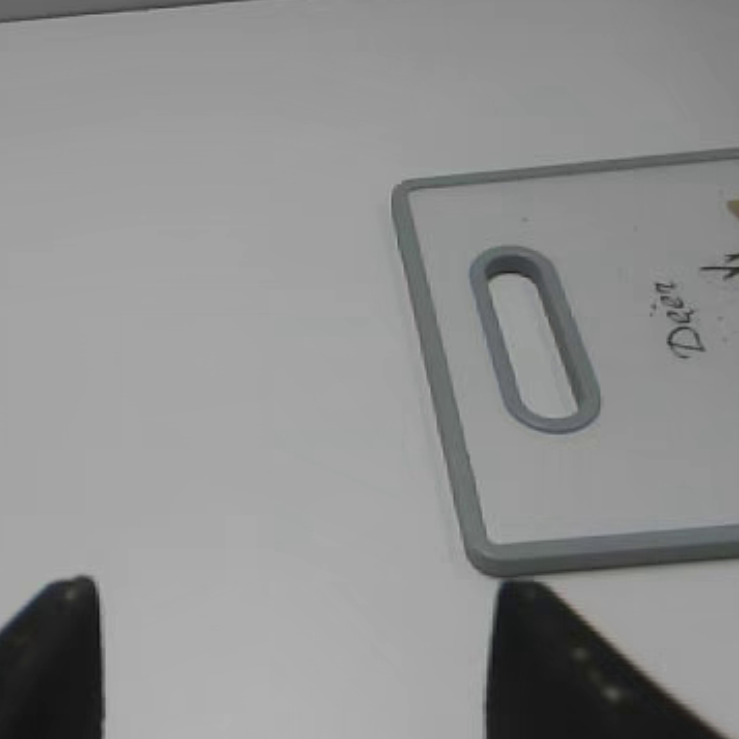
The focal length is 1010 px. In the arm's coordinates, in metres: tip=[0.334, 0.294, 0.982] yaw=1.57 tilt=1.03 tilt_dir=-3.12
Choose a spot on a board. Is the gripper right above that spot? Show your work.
Board: at (642, 458)
Where the gripper would land: below the image
Gap right in the image ≈ 0.132 m
Gap up in the image ≈ 0.176 m
Image right, in the arm's axes = (cos(yaw), sin(yaw)) = (cos(1.57), sin(1.57)) = (0.001, 1.000)
Image up, in the arm's axes = (-sin(yaw), cos(yaw)) = (-1.000, 0.001)
Move = gap right × image right + gap up × image up = 0.132 × (0.001, 1.000) + 0.176 × (-1.000, 0.001) = (-0.176, 0.132) m
Target = tip + move = (0.334, 0.294) + (-0.176, 0.132) = (0.158, 0.426) m
Distance to move = √((-0.176)² + 0.132²) = 0.220 m
Lined up (within 0.02 m)? 0.220 ≥ 0.02, so no
